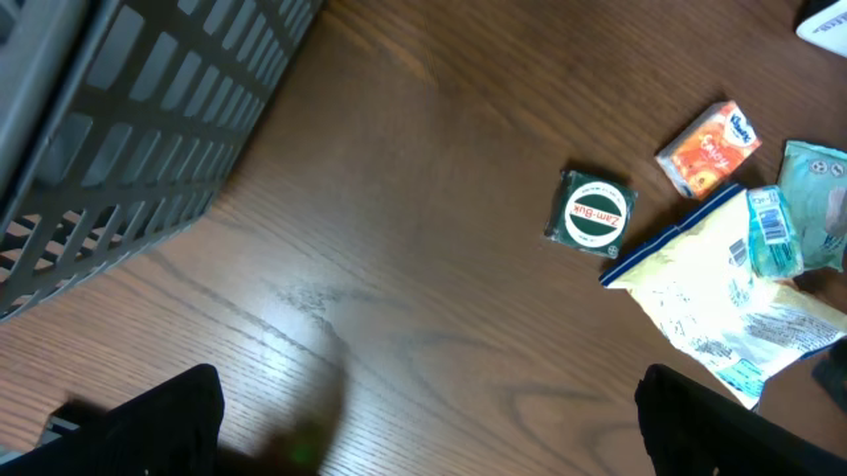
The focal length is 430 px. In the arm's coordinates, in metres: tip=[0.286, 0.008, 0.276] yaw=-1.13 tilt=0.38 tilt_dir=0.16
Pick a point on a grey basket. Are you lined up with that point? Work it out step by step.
Grey basket: at (178, 64)
Spot straight below the gripper: (388, 248)
Error right in the image ≈ -0.089 m
Error up in the image ≈ 0.095 m
Image right, in the arm's axes = (cos(yaw), sin(yaw)) = (cos(-1.13), sin(-1.13)) = (0.427, -0.904)
Image up, in the arm's axes = (-sin(yaw), cos(yaw)) = (0.904, 0.427)
Move = error right × image right + error up × image up = -0.089 × (0.427, -0.904) + 0.095 × (0.904, 0.427) = (0.048, 0.121) m
New position = tip + move = (0.286, 0.008) + (0.048, 0.121) = (0.334, 0.129) m
Distance to move = √(0.048² + 0.121²) = 0.130 m
Lined up (within 0.02 m)? 0.130 ≥ 0.02, so no
